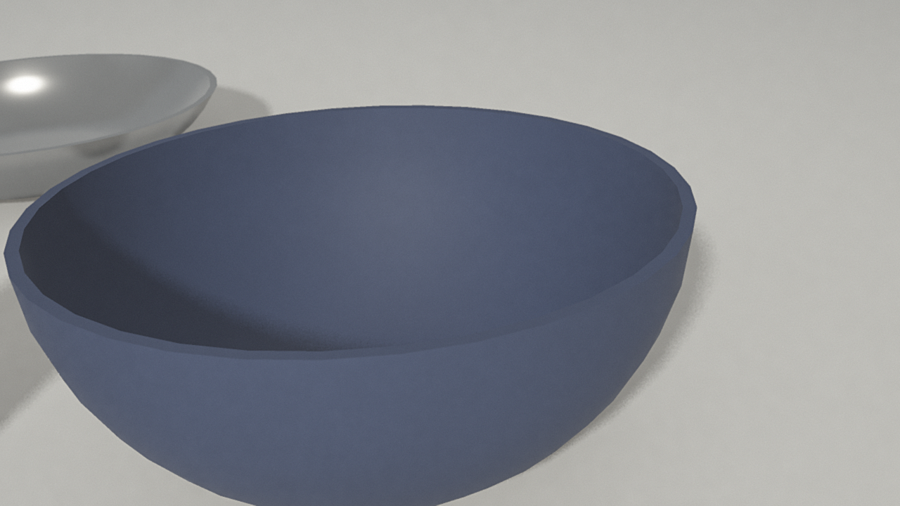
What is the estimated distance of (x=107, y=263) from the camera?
0.27 metres

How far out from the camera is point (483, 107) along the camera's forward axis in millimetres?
533

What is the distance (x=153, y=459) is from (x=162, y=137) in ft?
0.78

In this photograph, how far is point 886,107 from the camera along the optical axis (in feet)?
1.67

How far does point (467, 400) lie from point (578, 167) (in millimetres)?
119

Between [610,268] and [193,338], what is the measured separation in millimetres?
110

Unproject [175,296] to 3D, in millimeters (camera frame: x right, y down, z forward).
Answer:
(-72, 11, 290)

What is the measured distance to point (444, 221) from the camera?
31.6cm

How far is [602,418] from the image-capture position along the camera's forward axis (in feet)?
0.90

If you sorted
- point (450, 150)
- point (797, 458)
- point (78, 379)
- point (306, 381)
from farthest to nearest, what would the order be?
point (450, 150) > point (797, 458) > point (78, 379) > point (306, 381)

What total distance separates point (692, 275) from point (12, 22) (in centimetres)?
59.7

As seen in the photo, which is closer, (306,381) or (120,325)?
(306,381)

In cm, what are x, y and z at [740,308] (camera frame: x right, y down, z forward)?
(8.6, 1.7, 32.6)

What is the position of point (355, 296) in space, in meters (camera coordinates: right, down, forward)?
(-0.027, 0.012, 0.313)

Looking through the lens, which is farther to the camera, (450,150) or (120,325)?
(450,150)

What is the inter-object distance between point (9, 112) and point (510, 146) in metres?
0.31

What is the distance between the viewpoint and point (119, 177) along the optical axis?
0.923ft

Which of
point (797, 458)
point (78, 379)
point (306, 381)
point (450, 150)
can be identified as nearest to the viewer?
point (306, 381)

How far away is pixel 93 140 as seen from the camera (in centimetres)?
40.0

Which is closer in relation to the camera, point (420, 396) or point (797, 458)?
point (420, 396)

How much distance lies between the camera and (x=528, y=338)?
0.19m

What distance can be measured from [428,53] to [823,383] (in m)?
0.40

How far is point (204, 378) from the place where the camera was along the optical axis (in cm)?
18.5
